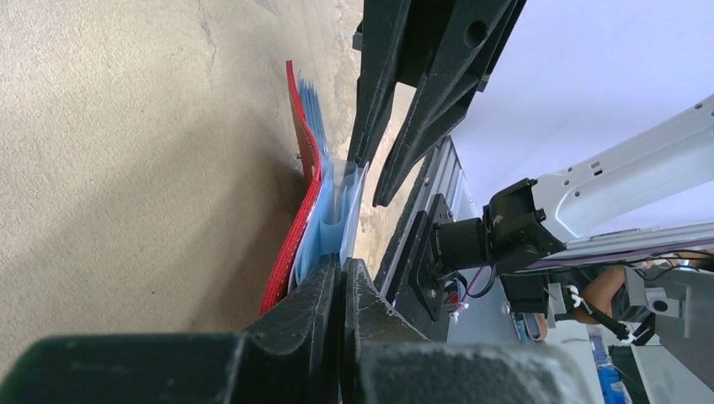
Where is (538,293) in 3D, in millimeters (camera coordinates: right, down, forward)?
(410, 205, 839)

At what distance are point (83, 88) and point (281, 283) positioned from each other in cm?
12.2

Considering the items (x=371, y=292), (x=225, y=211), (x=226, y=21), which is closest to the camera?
(x=371, y=292)

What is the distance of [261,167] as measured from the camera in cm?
23.5

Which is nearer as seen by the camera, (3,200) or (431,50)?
(3,200)

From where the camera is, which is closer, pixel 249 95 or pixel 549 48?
pixel 249 95

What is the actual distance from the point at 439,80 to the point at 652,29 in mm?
572

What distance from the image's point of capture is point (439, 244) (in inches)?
17.88

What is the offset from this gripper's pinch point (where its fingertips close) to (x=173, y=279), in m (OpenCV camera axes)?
(-0.080, 0.010, 0.019)

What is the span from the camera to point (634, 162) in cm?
32.0

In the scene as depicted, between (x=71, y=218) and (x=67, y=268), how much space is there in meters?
0.019

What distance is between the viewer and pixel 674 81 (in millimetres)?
538

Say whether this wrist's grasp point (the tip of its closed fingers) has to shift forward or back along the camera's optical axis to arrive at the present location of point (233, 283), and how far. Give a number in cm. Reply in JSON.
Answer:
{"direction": "forward", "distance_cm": 4.9}

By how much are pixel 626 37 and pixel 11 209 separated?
27.64 inches

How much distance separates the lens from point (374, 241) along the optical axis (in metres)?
0.352

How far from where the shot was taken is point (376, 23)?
14.8 cm

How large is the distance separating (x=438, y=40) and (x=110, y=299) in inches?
7.20

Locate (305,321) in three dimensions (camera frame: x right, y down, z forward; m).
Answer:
(-0.013, 0.026, 0.081)

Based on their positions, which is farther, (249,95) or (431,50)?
(249,95)

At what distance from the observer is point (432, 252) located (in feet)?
1.481

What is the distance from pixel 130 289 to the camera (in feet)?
0.493

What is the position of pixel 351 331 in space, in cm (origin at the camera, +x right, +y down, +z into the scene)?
(-0.2, 2.6, 7.5)

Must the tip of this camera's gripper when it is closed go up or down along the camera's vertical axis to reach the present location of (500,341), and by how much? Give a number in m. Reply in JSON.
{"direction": "down", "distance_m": 0.247}

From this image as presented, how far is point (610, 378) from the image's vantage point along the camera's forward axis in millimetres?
2438

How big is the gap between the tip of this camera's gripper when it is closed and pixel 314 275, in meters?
0.034

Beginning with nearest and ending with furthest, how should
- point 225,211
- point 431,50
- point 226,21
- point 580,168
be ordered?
point 431,50, point 225,211, point 226,21, point 580,168

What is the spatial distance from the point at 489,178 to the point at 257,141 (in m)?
0.582
